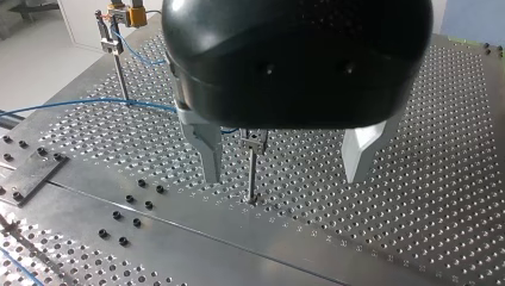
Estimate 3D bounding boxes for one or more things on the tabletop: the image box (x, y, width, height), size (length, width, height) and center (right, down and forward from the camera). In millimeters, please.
- metal post: [249, 148, 8, 56]; [11, 9, 93]; [0, 48, 487] mm

